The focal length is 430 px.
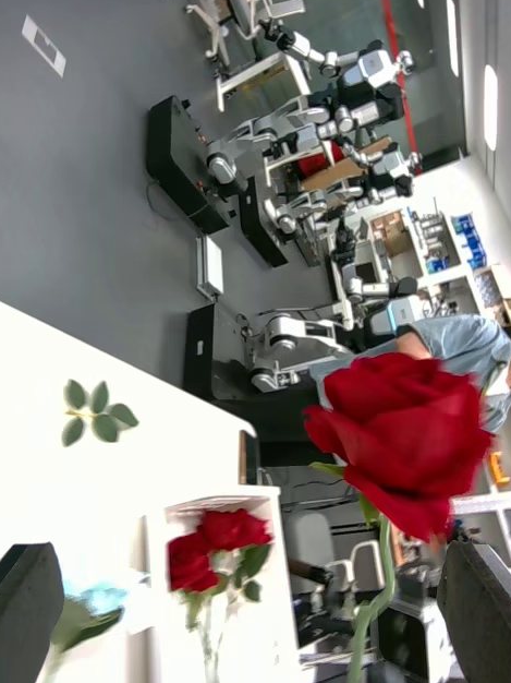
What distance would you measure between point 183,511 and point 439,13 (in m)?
6.789

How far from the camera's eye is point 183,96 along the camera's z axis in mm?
3364

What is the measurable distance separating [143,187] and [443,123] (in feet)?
18.247

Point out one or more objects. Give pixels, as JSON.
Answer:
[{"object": "red flower", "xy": [402, 436]}]

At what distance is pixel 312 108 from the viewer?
2385mm

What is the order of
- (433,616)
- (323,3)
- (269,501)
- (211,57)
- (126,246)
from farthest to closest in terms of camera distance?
(323,3) → (211,57) → (126,246) → (269,501) → (433,616)

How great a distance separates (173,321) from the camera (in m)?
2.331

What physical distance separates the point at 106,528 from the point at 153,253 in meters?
1.941

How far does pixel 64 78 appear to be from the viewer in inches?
80.18

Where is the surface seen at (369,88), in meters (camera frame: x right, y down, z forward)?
(0.606, -1.339, 2.255)

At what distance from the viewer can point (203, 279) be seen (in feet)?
8.838

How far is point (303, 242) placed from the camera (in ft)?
18.065

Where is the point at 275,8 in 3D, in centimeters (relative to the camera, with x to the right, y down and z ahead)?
(15.3, -260.8, 331.9)

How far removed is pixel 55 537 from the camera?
1.641 ft

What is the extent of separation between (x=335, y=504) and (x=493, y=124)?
4967 millimetres

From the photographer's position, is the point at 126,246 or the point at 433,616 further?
the point at 126,246

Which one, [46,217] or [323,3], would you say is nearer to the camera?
[46,217]

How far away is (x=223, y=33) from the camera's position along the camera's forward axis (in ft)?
14.413
